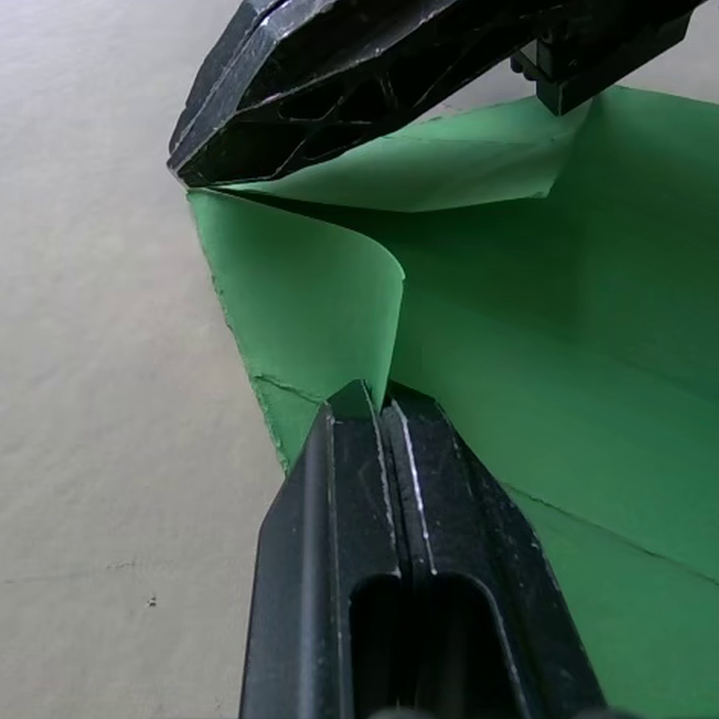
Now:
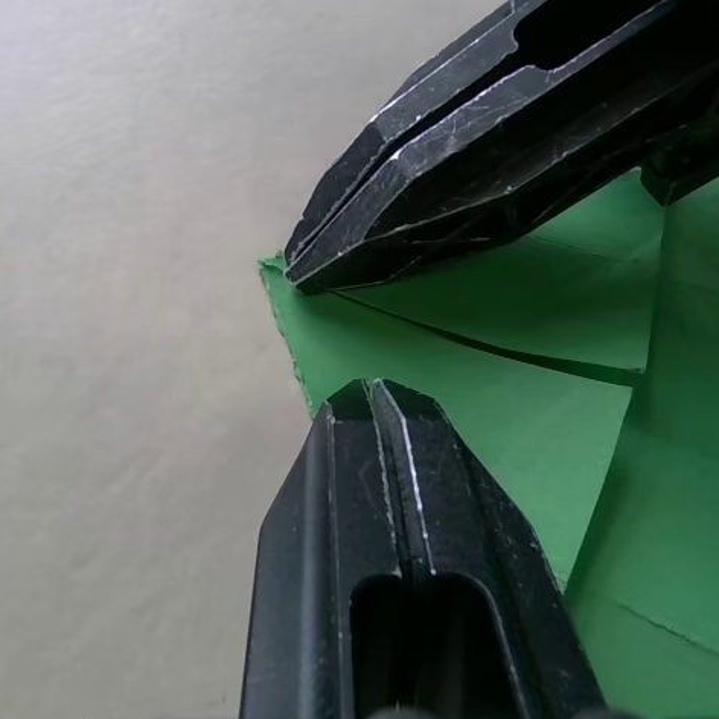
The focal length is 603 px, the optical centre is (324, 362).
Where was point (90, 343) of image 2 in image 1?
[31, 265]
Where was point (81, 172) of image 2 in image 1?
[30, 120]
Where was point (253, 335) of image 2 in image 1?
[180, 256]
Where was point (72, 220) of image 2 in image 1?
[19, 161]
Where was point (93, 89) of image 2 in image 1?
[44, 47]
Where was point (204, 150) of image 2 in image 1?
[145, 98]
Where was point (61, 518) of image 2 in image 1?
out of view
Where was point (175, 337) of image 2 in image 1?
[109, 258]
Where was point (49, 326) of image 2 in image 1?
out of view
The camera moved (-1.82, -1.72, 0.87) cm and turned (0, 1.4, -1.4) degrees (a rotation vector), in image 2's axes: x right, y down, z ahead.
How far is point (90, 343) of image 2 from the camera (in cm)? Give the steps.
Same point in image 1: (31, 265)
Lens distortion: small
With the camera's turn undone = (31, 265) rotated by (0, -1.4, 1.4) degrees = (15, 256)
Disparity in y = 256 - 343 = -87 px
Pixels from centre = 256 - 362 = -106 px
Depth = (focal length · move down - pixels from centre · move ahead) / disparity = (603 · (-1.72) - (-106) · 0.87) / (-87) = (-1037.16 - (-92.22)) / (-87) = -944.94 / (-87) = 10.9 cm
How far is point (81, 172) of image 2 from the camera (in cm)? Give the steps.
Same point in image 1: (30, 120)
Lens distortion: small
With the camera's turn undone = (30, 120) rotated by (0, -1.4, 1.4) degrees = (18, 110)
Disparity in x = 18 - 81 = -63 px
Pixels from centre = 18 - 324 = -306 px
Depth = (focal length · move right - pixels from centre · move ahead) / disparity = (603 · (-1.82) - (-306) · 0.87) / (-63) = (-1097.46 - (-266.22)) / (-63) = -831.24 / (-63) = 13.2 cm
